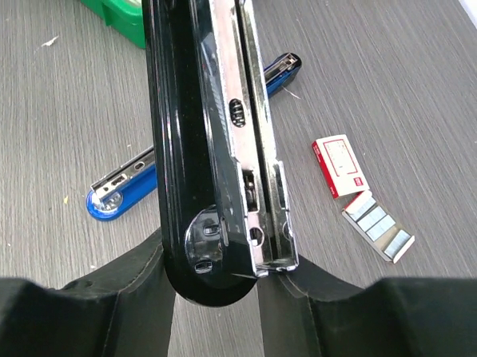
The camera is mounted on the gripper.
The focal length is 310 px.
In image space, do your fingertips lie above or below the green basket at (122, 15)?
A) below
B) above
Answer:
A
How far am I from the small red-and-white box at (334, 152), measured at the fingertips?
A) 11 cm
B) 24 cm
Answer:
B
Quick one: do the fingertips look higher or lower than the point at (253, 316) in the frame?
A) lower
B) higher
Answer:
B
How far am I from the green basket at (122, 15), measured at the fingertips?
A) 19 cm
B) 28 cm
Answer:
B
